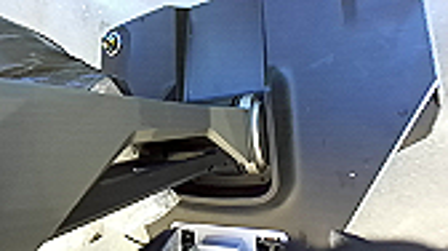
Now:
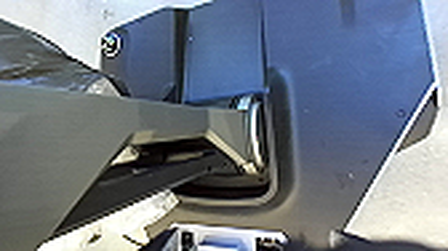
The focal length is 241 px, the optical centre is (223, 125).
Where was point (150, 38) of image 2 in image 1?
[149, 39]
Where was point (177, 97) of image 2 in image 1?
[178, 96]
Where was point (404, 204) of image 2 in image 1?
[411, 197]
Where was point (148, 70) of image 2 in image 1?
[147, 71]
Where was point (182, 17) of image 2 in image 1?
[183, 15]
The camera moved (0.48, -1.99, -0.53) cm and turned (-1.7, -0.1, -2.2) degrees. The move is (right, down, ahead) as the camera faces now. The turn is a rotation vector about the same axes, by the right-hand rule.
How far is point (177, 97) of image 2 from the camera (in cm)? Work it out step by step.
Match in image 1: (178, 96)
Lens distortion: small
With the camera's turn undone = (178, 96) rotated by (1.7, 0.1, 2.2) degrees = (180, 87)
Disparity in y = 87 − 97 = -10 px
Pixels from centre = 87 − 125 = -38 px
Depth = (focal length × move down − pixels from centre × move ahead) / disparity = (241 × (-1.99) − (-38) × (-0.53)) / (-10) = (-479.59 − 20.14) / (-10) = -499.73 / (-10) = 50.0 cm
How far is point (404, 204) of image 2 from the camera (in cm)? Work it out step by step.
Match in image 1: (411, 197)
Lens distortion: small
With the camera's turn undone = (411, 197) rotated by (1.7, 0.1, 2.2) degrees = (407, 196)
Disparity in y = 196 − 204 = -8 px, too small to triangulate
Depth by eye ≈ 57.9 cm
